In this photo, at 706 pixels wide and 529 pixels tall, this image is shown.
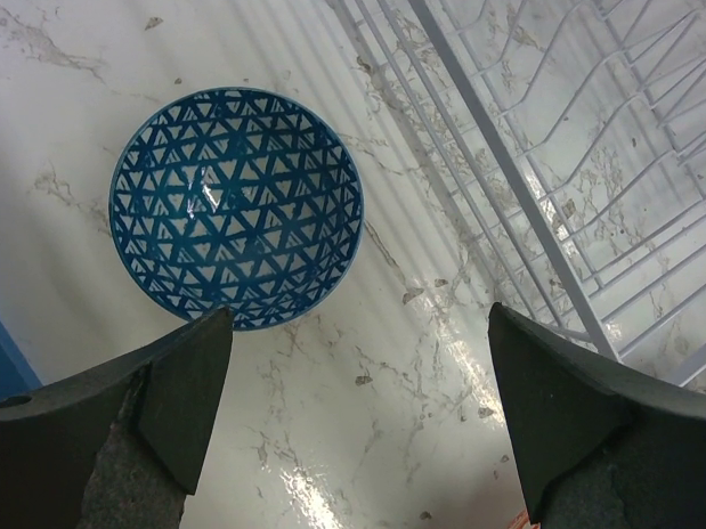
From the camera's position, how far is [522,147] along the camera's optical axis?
1.015 ft

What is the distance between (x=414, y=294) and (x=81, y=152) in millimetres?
213

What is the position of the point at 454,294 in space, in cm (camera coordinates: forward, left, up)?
(29.3, -6.7, -2.0)

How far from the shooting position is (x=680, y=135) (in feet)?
1.111

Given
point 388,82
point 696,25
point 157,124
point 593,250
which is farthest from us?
point 696,25

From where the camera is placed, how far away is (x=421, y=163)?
29.5 cm

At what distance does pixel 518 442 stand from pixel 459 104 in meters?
0.244

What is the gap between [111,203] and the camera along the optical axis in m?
0.201

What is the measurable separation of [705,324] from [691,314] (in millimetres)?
14

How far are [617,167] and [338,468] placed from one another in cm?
28.9

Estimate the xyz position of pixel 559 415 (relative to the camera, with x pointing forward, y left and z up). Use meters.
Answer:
(0.094, -0.044, -0.032)

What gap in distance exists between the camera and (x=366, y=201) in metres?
0.285

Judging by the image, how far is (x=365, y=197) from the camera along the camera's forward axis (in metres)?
0.285

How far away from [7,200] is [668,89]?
45.7 cm

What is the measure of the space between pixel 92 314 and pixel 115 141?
0.099 meters

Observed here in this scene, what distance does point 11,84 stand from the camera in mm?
251

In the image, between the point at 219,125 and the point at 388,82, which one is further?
the point at 388,82

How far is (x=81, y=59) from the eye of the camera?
25.9 centimetres

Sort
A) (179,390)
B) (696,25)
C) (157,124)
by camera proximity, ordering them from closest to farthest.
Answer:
(179,390)
(157,124)
(696,25)

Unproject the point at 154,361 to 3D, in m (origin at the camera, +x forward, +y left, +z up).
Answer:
(0.098, 0.043, -0.021)

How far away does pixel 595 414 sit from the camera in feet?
0.260

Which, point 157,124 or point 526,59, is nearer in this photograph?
point 157,124

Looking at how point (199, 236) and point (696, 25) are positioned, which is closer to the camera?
point (199, 236)
